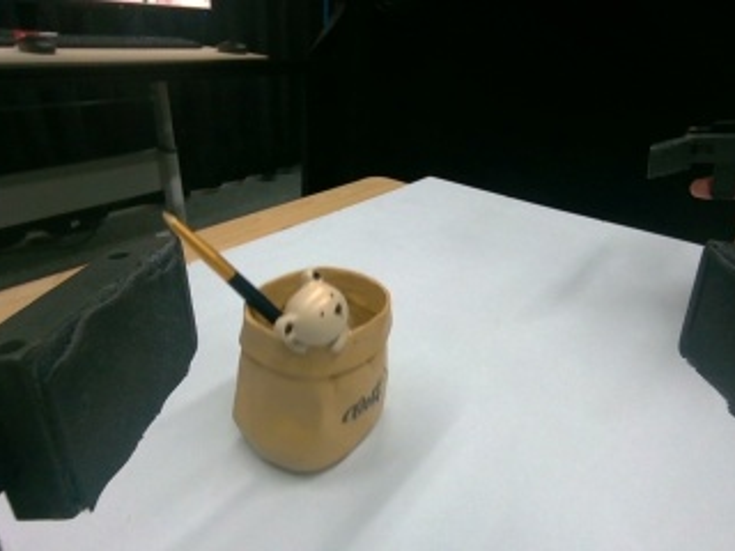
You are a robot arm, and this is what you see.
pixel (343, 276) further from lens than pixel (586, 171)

no

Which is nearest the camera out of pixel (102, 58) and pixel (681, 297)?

pixel (681, 297)

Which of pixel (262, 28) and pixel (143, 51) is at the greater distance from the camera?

pixel (262, 28)

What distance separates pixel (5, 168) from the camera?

173.1 centimetres

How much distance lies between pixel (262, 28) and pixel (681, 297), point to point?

250.2 centimetres

